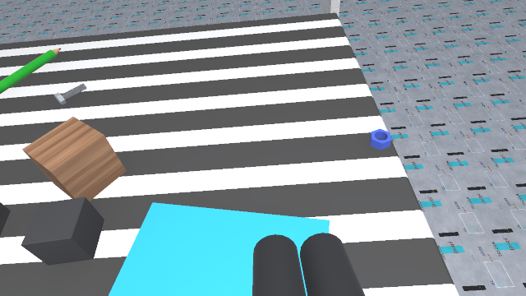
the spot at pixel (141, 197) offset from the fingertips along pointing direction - 0.11 m
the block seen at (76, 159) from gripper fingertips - 0.16 m
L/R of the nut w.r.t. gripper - right
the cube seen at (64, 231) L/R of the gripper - left
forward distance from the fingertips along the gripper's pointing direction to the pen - 0.26 m
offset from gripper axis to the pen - left: 0.25 m, up: 0.03 m
